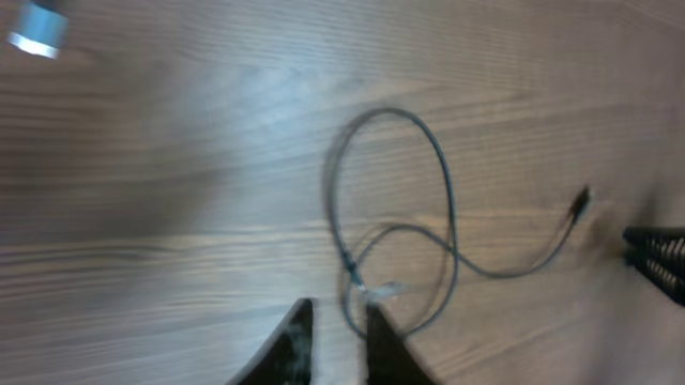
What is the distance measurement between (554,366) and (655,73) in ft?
1.301

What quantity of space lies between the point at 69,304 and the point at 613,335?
2.186 ft

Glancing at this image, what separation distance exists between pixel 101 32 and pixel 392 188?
0.238 metres

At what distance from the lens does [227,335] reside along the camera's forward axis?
286mm

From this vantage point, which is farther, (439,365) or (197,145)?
(439,365)

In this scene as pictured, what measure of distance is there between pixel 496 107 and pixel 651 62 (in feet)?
0.778

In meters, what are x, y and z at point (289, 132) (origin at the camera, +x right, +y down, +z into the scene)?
(-0.041, -0.047, 0.267)

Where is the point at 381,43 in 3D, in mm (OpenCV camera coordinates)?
(31, -121, 279)

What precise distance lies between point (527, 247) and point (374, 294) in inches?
7.72

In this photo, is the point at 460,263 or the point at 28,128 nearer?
the point at 28,128

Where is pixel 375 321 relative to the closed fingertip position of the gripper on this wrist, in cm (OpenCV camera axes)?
(0.8, -0.4, -1.5)

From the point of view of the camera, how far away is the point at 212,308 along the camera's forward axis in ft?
0.905

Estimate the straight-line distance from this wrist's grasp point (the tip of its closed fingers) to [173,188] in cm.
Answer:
19.6

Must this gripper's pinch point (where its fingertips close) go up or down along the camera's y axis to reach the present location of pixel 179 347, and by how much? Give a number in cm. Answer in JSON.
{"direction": "down", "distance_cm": 8.8}

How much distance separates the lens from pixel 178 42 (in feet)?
0.747

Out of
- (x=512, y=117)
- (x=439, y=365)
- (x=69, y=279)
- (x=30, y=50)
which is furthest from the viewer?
(x=439, y=365)

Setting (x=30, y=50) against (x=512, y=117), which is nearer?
(x=30, y=50)

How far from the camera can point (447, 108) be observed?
31.6cm

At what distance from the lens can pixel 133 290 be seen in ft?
0.823

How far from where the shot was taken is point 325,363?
32.9 centimetres

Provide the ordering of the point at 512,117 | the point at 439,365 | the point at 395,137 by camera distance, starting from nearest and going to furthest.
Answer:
the point at 395,137
the point at 512,117
the point at 439,365

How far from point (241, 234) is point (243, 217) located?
0.014 meters

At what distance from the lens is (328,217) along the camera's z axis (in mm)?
295

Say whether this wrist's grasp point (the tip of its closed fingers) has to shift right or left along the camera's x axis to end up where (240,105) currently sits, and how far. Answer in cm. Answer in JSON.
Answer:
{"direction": "left", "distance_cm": 7.3}

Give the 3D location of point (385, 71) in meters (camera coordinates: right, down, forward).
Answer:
(0.035, -0.101, 0.286)

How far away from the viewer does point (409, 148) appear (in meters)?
0.310

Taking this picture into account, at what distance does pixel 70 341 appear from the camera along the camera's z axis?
0.243 meters
